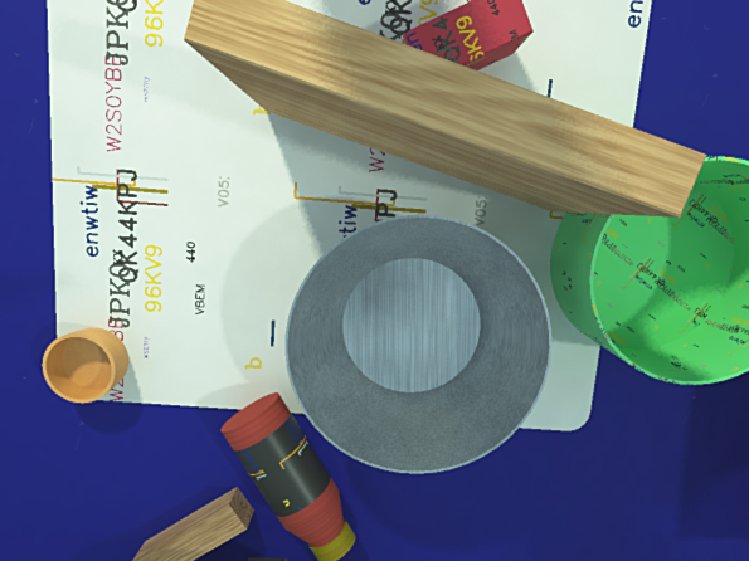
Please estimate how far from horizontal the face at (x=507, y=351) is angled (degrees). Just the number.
63
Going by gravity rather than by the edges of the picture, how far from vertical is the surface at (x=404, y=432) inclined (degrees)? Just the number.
26
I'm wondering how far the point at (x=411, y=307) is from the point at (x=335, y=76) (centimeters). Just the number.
19.4
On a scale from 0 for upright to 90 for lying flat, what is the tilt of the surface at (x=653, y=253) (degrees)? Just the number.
90
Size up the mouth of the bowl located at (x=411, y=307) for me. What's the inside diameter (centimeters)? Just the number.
15.0
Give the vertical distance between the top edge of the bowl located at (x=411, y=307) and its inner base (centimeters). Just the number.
5.9
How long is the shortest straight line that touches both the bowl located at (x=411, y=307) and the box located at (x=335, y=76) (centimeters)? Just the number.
2.7
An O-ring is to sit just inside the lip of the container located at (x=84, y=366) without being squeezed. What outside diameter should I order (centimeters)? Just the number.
4.2
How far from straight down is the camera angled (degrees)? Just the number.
8
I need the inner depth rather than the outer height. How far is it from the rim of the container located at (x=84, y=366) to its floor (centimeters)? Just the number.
1.8
